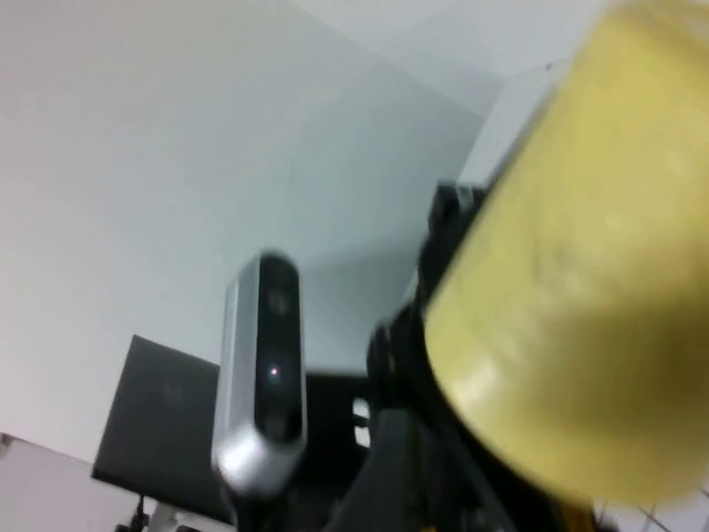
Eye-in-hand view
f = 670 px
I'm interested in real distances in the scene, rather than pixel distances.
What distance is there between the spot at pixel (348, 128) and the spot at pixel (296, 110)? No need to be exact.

91 mm

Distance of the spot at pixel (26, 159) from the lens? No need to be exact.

980 mm

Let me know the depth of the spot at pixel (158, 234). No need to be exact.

1047 mm

